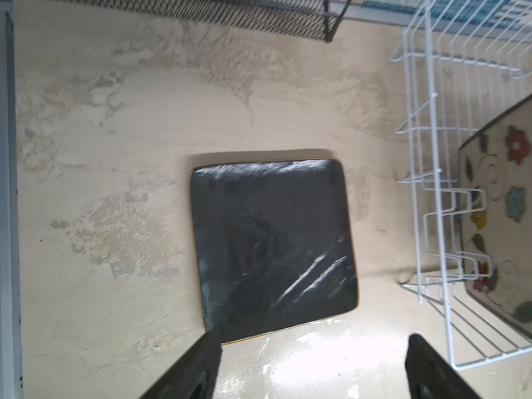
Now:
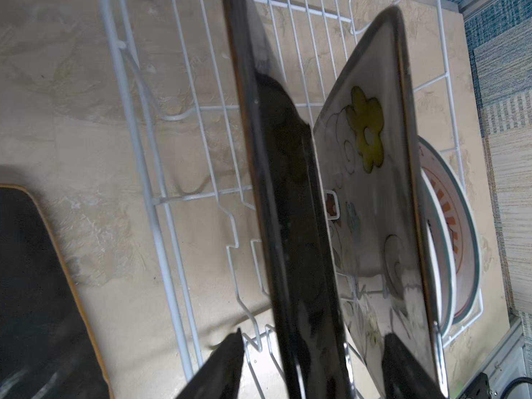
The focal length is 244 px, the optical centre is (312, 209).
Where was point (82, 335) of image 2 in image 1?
[348, 246]
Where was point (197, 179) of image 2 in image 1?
[404, 171]
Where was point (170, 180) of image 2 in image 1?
[391, 169]
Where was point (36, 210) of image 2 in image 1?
[341, 173]
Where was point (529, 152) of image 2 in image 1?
out of view
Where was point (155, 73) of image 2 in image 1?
[391, 106]
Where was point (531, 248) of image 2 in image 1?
out of view
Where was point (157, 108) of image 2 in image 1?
[390, 126]
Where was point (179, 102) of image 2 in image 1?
[401, 124]
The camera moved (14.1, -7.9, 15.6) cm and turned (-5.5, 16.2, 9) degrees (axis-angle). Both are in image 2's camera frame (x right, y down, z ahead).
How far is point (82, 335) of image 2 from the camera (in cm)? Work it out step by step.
Match in image 1: (348, 246)
Lens distortion: small, but non-square pixels can throw off triangulation
Depth ≈ 19.4 cm
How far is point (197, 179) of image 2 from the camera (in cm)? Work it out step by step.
Match in image 1: (404, 171)
Lens distortion: small
Corrected for the turn = (404, 171) rotated by (5.5, -16.2, -9) degrees = (324, 141)
Disparity in x = 324 − 197 = 127 px
Pixels from centre = 324 − 312 = 12 px
Depth = (focal length × move right − pixels from centre × move ahead) / disparity = (244 × 14.1 − 12 × 15.6) / 127 = (3440.4 − 187.2) / 127 = 3253.2 / 127 = 25.6 cm
